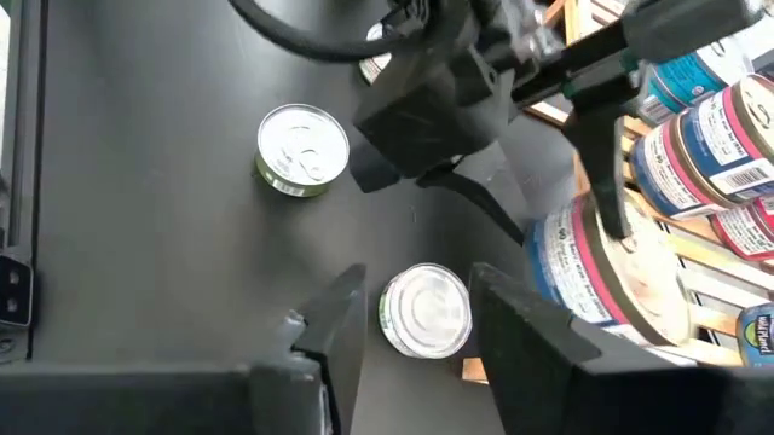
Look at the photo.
left or right for the green-sided can
Answer: right
In the gripper frame, how far must I translate up or down so I'm aligned with the green-sided can (centimeters)?
Answer: down: 15.0
Tell me the distance from the viewpoint to the green-sided can. Report lengths in centimeters. Digits only.
Answer: 35.3
